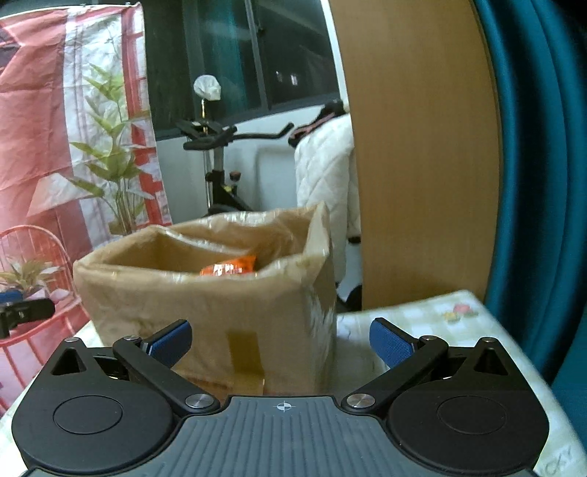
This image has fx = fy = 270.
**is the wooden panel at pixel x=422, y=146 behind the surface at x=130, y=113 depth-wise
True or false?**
False

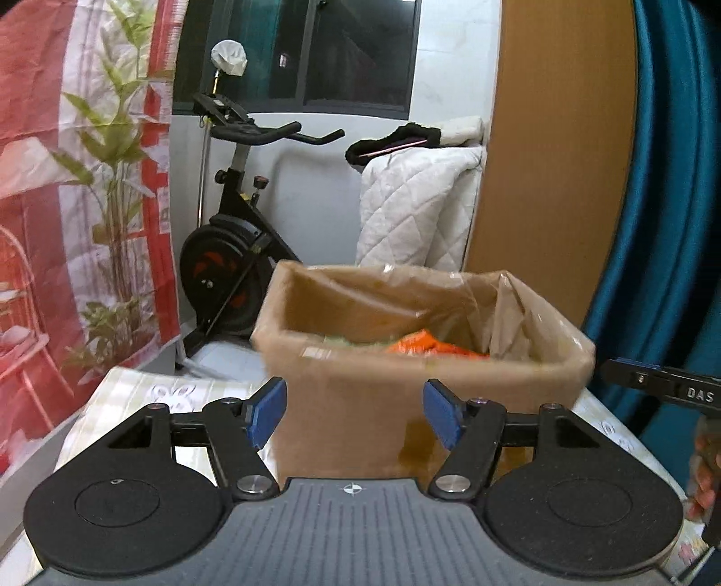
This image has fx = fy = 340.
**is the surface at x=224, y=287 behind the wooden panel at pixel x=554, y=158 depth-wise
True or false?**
True

